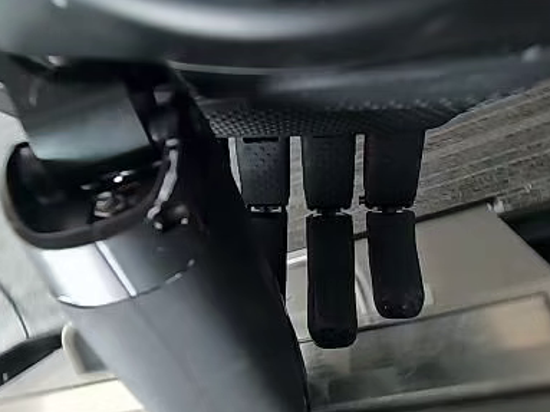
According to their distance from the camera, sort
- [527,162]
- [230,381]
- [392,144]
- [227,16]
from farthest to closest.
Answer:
1. [527,162]
2. [392,144]
3. [230,381]
4. [227,16]

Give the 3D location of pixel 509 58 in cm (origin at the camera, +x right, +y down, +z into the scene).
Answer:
(3.1, -2.0, 6.0)

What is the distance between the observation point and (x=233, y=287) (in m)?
0.070

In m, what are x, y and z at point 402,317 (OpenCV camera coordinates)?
(0.038, 0.033, 0.126)

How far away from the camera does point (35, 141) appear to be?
6.2 cm

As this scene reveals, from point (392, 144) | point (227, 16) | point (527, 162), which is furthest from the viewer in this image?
point (527, 162)

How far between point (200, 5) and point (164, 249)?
0.031 metres

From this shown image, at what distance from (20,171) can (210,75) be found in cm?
3.2

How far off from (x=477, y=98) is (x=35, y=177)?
68mm

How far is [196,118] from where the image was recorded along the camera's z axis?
6.7cm

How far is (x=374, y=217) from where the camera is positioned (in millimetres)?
138

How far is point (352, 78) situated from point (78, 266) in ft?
0.154

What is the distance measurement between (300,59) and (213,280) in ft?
0.114

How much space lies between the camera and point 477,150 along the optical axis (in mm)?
590

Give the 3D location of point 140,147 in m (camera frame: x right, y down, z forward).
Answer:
(-0.019, -0.008, 0.062)

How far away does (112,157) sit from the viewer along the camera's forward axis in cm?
6.3

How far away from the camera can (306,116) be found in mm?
74

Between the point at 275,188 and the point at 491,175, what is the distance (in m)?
0.542

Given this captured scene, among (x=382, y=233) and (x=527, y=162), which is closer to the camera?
(x=382, y=233)

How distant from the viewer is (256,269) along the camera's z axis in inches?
2.94

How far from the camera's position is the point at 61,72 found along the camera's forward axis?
6.0 cm

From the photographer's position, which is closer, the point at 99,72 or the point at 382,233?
the point at 99,72

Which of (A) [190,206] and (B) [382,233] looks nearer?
(A) [190,206]
